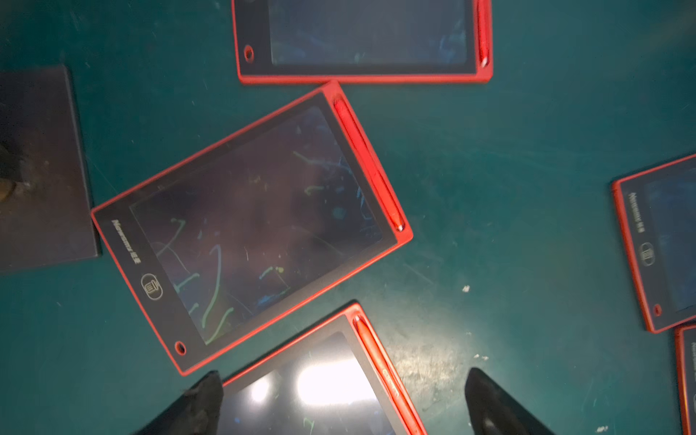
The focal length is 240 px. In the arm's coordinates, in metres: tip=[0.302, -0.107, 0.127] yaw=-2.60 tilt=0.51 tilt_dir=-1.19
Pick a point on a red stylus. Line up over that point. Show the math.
Red stylus: pixel (370, 164)
Going straight down, the gripper lands at: (331, 305)
Gap right in the image ≈ 0.033 m
Gap up in the image ≈ 0.112 m
Image right, in the arm's axes = (cos(yaw), sin(yaw)) = (cos(-2.60), sin(-2.60)) = (-0.857, -0.516)
Image up, in the arm's axes = (-sin(yaw), cos(yaw)) = (0.516, -0.857)
Move = gap right * image right + gap up * image up = 0.033 * (-0.857, -0.516) + 0.112 * (0.516, -0.857) = (0.030, -0.113) m
Goal = tip + move = (0.302, -0.107) + (0.030, -0.113) = (0.332, -0.220) m
Length of the move = sqrt(0.030^2 + (-0.113)^2) = 0.117 m
Lined up already (within 0.02 m)? 0.117 >= 0.02, so no
